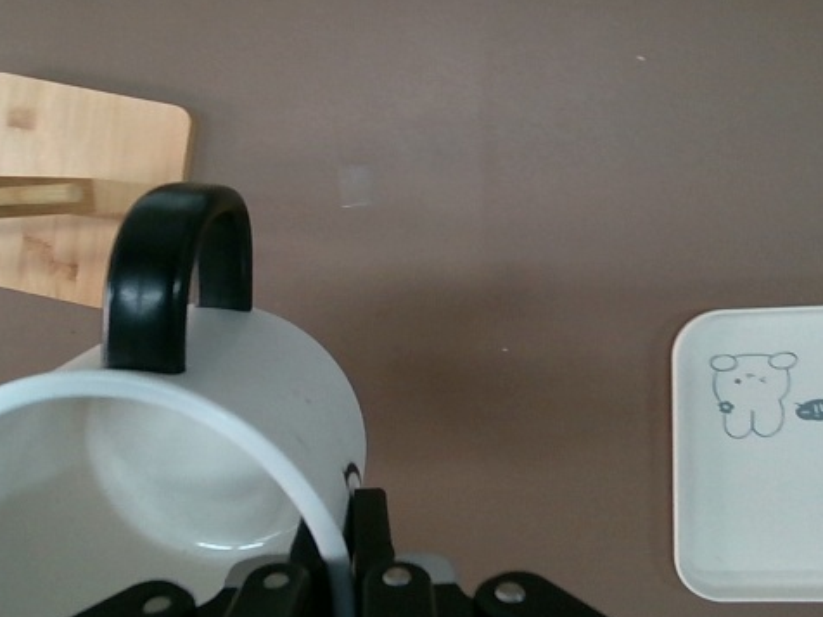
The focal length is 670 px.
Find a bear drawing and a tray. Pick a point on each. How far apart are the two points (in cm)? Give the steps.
Bear drawing: pixel (751, 382), depth ~ 47.7 cm
Tray: pixel (808, 405), depth ~ 47.5 cm
Offset across the image ~ 4.4 cm
Depth offset = 47.7 - 47.5 = 0.2 cm
Distance = sqrt(offset across the image**2 + depth offset**2) = sqrt(4.4**2 + 0.2**2) = 4.4 cm
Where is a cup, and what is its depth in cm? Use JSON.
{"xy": [166, 457], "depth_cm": 20.0}
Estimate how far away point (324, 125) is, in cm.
48.3
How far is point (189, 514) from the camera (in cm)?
20.5
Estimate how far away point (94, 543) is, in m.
0.184
